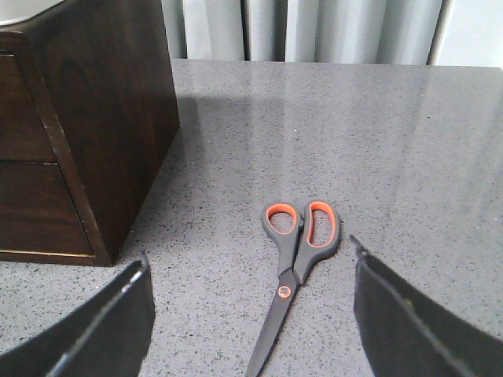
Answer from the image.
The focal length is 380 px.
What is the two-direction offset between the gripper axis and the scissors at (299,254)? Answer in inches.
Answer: Right: 1.7 in, then down: 4.4 in.
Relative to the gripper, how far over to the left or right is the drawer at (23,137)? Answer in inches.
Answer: Left: 6.1 in.
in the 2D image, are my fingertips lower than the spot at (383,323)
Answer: No.
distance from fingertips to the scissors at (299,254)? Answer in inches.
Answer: Around 9.1 in.
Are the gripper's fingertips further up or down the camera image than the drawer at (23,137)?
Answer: Down.
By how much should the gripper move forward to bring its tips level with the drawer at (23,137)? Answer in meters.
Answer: Around 0.160 m.
